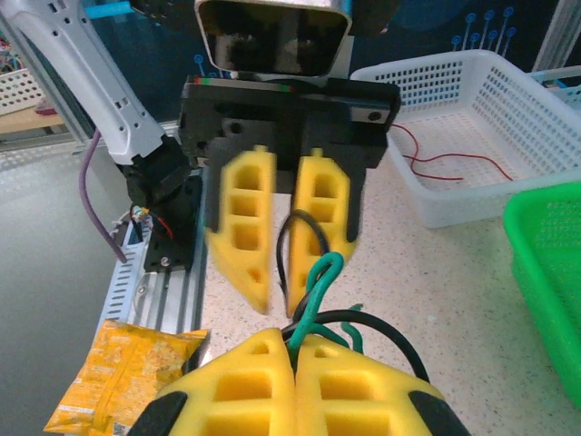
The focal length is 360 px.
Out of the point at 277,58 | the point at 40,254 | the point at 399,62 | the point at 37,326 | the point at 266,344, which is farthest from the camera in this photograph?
the point at 399,62

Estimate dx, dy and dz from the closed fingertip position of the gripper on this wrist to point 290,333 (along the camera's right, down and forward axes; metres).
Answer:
(-0.002, -0.005, 0.001)

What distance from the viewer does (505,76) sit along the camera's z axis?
0.593 meters

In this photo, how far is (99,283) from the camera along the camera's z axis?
512mm

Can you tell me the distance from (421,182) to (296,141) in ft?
1.483

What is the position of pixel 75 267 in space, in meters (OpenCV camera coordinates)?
(-0.330, 0.070, 0.538)

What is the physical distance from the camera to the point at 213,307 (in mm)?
464

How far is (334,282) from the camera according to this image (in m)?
0.469

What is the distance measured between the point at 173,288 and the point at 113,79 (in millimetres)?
273

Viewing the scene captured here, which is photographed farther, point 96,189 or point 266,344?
point 96,189

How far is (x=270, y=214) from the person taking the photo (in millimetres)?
141

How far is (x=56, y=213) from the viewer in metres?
0.627

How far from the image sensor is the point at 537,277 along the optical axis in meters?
0.336

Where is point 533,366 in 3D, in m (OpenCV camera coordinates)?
(0.256, 0.154, 0.373)

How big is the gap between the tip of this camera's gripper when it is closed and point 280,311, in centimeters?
36.6

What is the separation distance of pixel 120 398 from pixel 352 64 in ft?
2.287

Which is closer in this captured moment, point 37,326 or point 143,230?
point 37,326

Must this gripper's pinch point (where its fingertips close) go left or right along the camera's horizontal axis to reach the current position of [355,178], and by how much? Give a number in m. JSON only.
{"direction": "right", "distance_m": 0.025}

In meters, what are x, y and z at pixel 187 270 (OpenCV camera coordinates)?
(-0.150, 0.070, 0.510)

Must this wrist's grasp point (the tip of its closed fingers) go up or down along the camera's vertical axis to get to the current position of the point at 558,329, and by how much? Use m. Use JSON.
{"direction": "down", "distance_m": 0.058}

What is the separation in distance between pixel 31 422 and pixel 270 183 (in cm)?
44.7

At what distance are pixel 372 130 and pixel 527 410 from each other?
1.141 ft

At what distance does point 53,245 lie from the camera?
57.3 centimetres

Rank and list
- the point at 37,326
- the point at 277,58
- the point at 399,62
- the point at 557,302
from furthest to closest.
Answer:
the point at 399,62
the point at 37,326
the point at 557,302
the point at 277,58

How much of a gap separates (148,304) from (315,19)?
0.459 metres

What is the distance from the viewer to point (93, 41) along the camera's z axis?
38.4 cm
